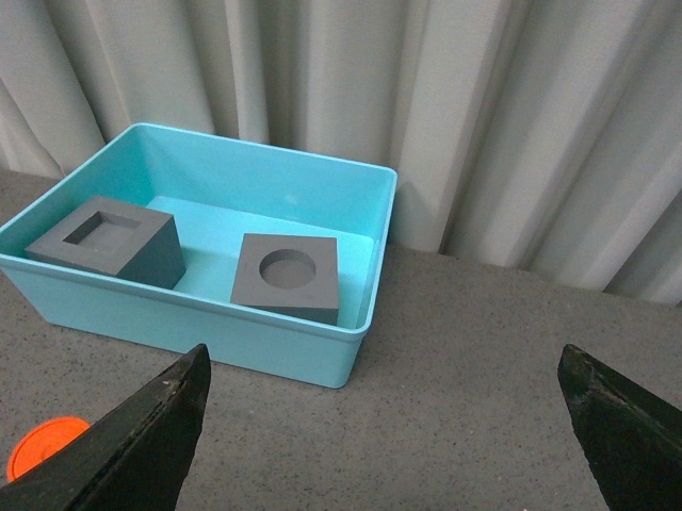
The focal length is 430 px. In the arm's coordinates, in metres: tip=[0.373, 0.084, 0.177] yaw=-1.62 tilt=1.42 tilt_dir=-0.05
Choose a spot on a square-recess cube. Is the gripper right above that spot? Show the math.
Square-recess cube: at (114, 238)
Spot straight below the gripper: below the image
Error right in the image ≈ -0.215 m
Error up in the image ≈ 0.258 m
Image right, in the arm's axes = (cos(yaw), sin(yaw)) = (cos(-1.62), sin(-1.62)) = (-0.049, -0.999)
Image up, in the arm's axes = (-sin(yaw), cos(yaw)) = (0.999, -0.049)
Move = error right · image right + error up · image up = -0.215 · (-0.049, -0.999) + 0.258 · (0.999, -0.049) = (0.268, 0.202) m
Target = tip + move = (0.373, 0.084) + (0.268, 0.202) = (0.641, 0.286) m
Distance to move = √(0.268² + 0.202²) = 0.336 m
Lined up (within 0.02 m)? 0.336 ≥ 0.02, so no
